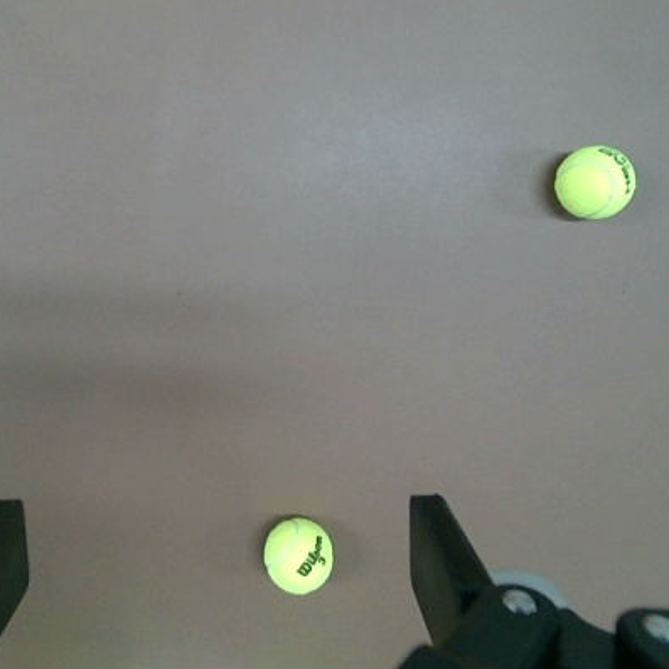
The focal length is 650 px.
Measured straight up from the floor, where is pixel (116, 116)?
0.000 metres
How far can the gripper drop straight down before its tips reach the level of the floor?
0.481 metres
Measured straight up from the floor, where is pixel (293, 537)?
0.040 metres
